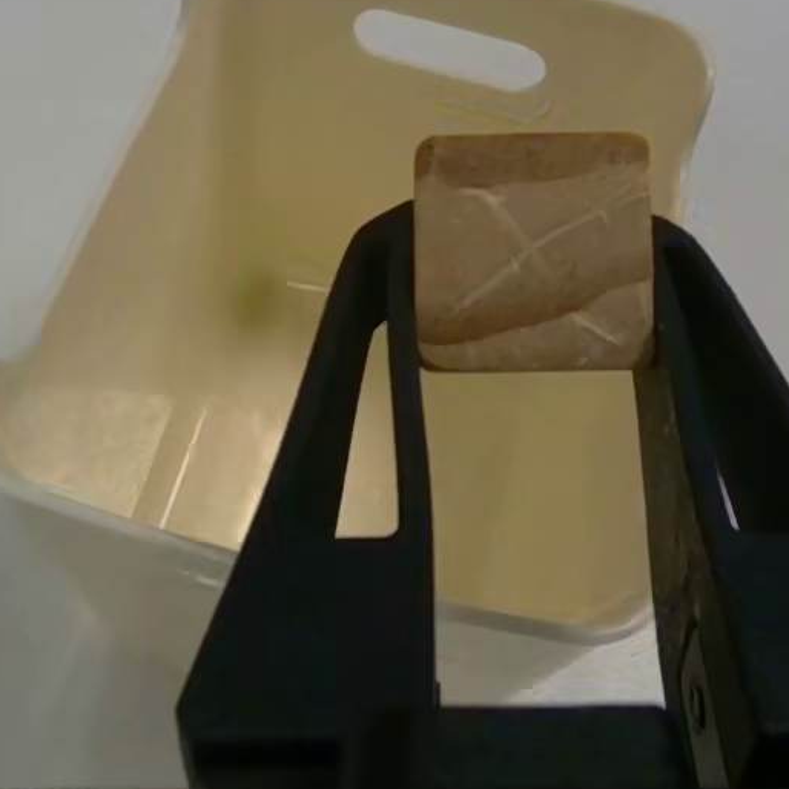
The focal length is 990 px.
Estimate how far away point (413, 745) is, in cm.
6.7
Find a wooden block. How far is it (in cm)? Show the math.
Pixel: (534, 250)
Edge pixels: (415, 255), (653, 250)
Apparent span = √((653 - 415)² + (255 - 250)²) = 238 px
Physical span ≈ 2.6 cm
Distance from the camera = focal length · physical span / apparent span = 990 · 2.6 / 238 = 10.8 cm
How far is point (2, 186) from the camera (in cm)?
29.6
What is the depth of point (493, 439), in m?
0.274
